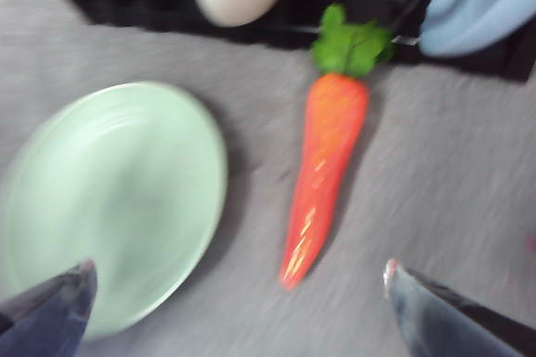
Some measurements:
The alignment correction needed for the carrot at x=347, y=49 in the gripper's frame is 6.8 cm right and 5.9 cm up.
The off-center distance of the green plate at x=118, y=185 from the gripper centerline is 10.6 cm left.
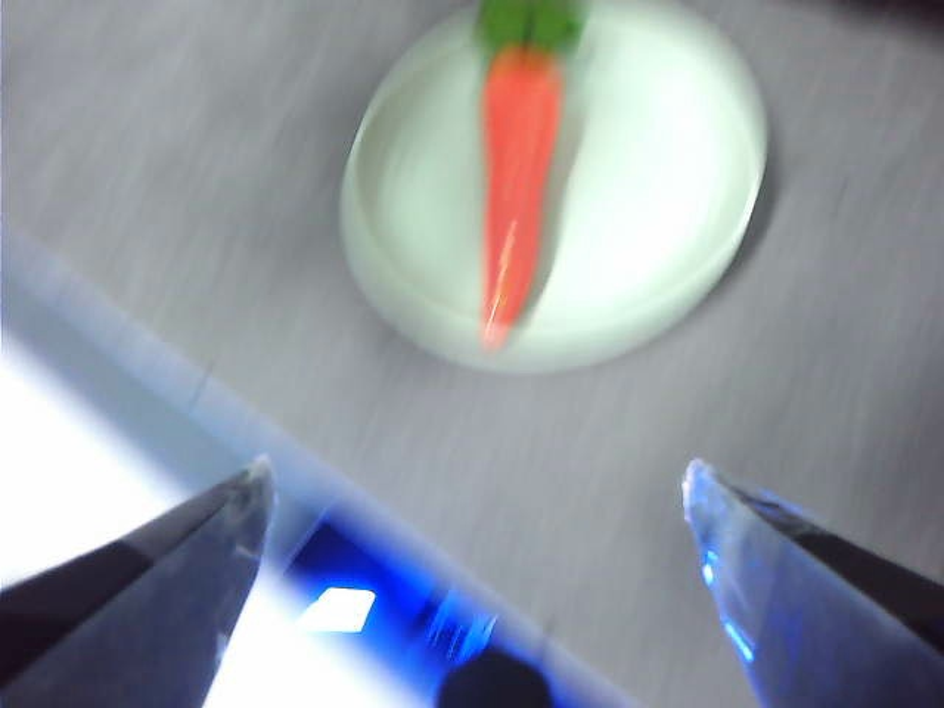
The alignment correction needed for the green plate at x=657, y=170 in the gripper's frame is 8.7 cm right and 3.7 cm up.
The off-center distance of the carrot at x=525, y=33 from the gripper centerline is 2.1 cm right.
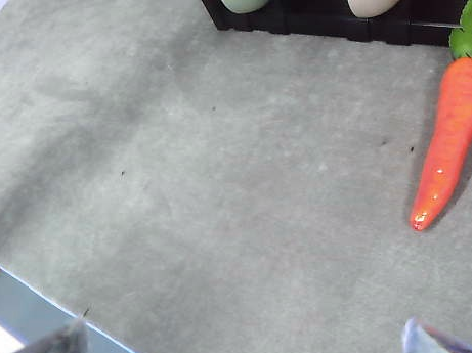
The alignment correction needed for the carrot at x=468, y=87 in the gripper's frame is 16.4 cm right and 5.6 cm up.
